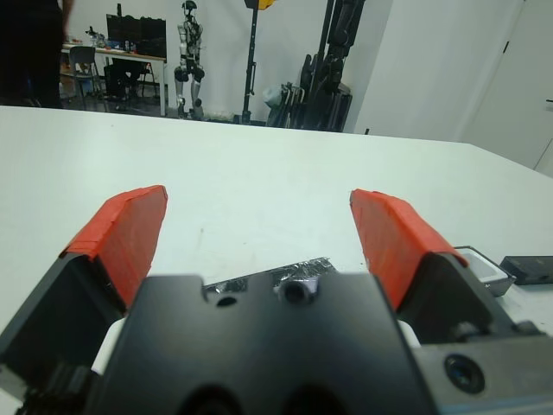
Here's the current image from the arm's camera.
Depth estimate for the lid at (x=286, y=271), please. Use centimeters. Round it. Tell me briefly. The depth of the lid at (x=286, y=271) is 20 centimeters.
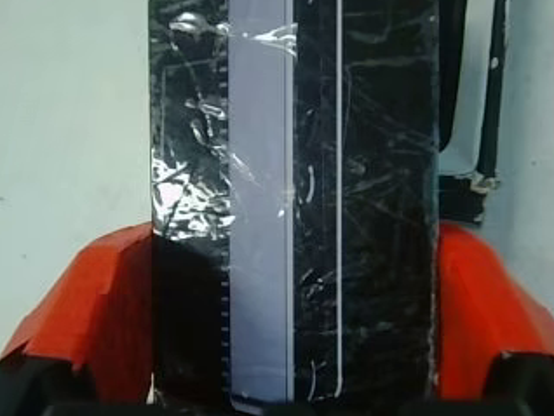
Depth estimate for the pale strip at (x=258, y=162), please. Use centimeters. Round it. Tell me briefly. The depth of the pale strip at (x=258, y=162) is 11 centimeters.
